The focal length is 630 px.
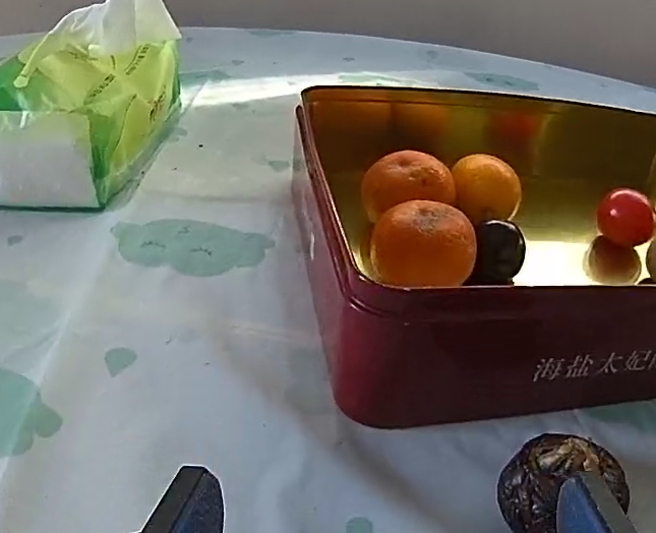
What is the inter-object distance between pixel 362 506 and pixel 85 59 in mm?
260

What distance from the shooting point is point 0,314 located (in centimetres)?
22.1

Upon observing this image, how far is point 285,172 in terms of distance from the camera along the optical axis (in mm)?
333

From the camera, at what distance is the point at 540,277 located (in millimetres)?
266

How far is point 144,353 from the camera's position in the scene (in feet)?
0.688

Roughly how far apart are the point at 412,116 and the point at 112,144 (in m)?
0.153

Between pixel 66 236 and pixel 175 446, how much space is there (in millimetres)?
137

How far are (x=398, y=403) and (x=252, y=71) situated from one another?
369 mm

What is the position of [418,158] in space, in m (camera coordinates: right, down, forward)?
(0.039, -0.048, 0.272)

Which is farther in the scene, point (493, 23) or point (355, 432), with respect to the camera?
point (493, 23)

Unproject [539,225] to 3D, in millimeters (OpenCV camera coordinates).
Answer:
(107, -22, 305)

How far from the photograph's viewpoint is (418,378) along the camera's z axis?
0.587ft

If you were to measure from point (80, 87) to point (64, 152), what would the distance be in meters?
0.035

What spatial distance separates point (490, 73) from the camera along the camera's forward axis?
0.542m

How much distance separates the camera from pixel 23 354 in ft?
0.670

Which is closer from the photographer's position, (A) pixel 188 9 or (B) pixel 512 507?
(B) pixel 512 507

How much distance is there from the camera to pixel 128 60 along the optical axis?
330 millimetres

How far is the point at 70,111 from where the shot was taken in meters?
0.267

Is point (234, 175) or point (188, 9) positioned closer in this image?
point (234, 175)

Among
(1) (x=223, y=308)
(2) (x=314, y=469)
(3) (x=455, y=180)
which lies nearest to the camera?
(2) (x=314, y=469)

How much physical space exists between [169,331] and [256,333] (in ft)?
0.105

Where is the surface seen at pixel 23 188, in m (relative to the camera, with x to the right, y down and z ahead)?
(-0.151, -0.040, 0.283)

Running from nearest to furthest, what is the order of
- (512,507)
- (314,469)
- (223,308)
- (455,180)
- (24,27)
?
(512,507), (314,469), (223,308), (455,180), (24,27)
